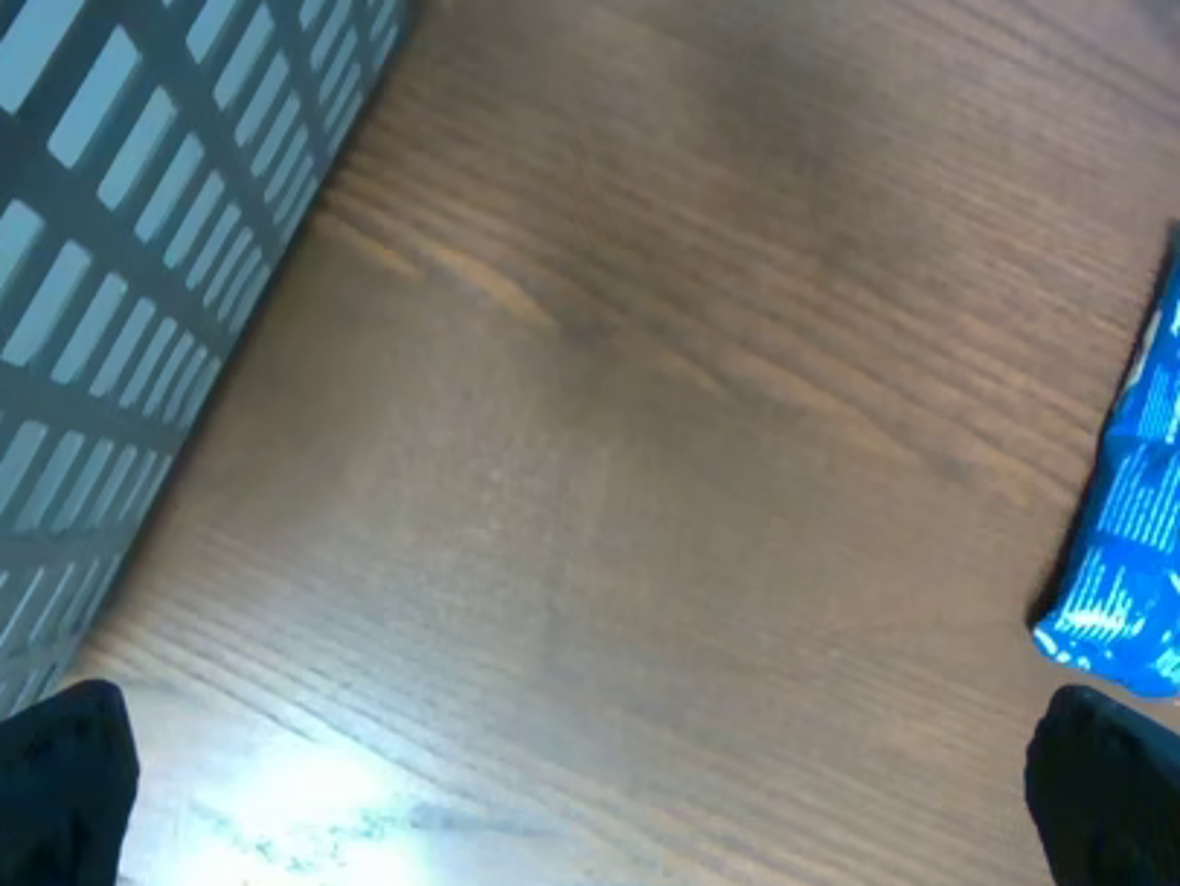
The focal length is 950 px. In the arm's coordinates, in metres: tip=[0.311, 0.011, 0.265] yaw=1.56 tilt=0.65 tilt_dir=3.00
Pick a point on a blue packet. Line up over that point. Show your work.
Blue packet: at (1114, 631)
Spot straight below the gripper: (499, 624)
Gap right in the picture ≈ 0.237 m
Gap up in the picture ≈ 0.000 m
Picture right, in the arm's axes = (cos(yaw), sin(yaw)) = (cos(1.56), sin(1.56)) = (0.011, 1.000)
Picture up, in the arm's axes = (-sin(yaw), cos(yaw)) = (-1.000, 0.011)
Move = gap right × picture right + gap up × picture up = 0.237 × (0.011, 1.000) + 0.000 × (-1.000, 0.011) = (0.003, 0.237) m
Goal = tip + move = (0.311, 0.011) + (0.003, 0.237) = (0.314, 0.248) m
Distance to move = √(0.003² + 0.237²) = 0.237 m
Already lined up (within 0.02 m)? 0.237 ≥ 0.02, so no
